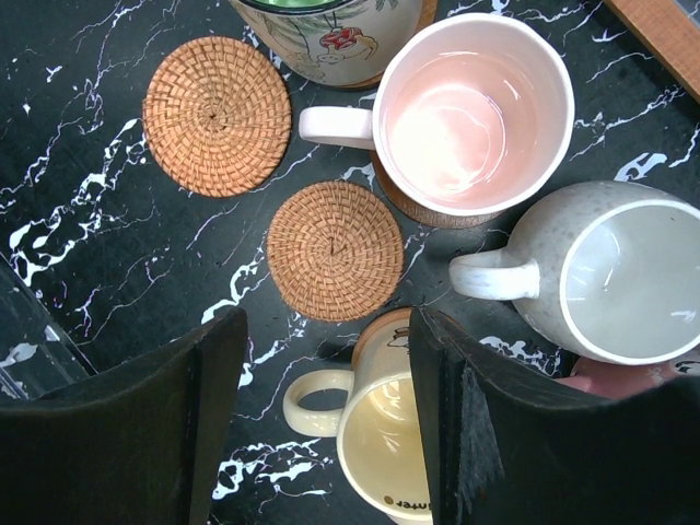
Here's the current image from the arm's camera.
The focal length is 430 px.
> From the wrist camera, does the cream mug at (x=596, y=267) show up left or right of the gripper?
right
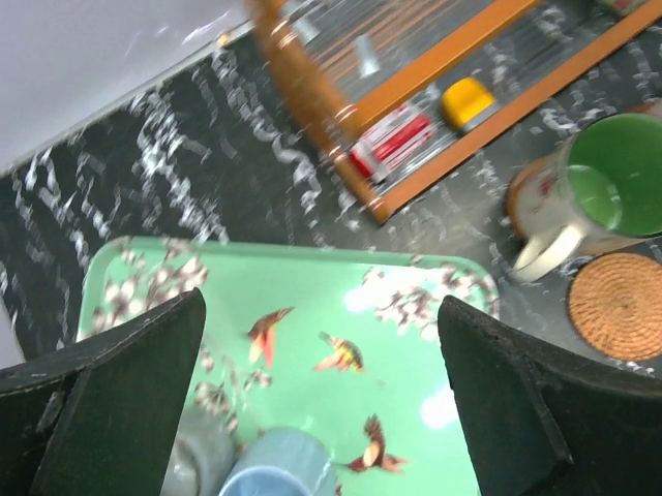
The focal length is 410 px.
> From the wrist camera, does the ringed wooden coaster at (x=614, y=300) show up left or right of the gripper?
right
